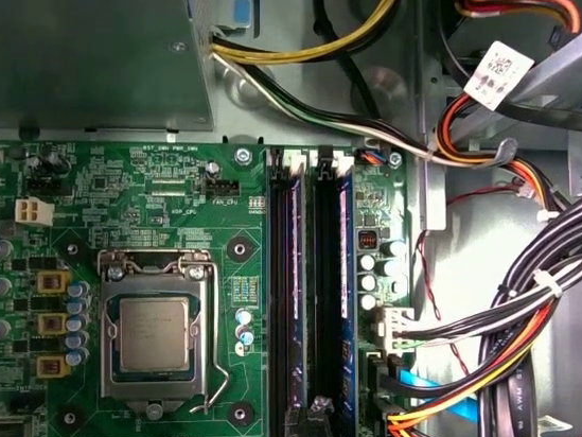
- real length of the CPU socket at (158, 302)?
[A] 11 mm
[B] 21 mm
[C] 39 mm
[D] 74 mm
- [D] 74 mm
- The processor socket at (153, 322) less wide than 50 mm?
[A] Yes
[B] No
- [A] Yes
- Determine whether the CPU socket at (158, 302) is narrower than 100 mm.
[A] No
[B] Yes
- [B] Yes
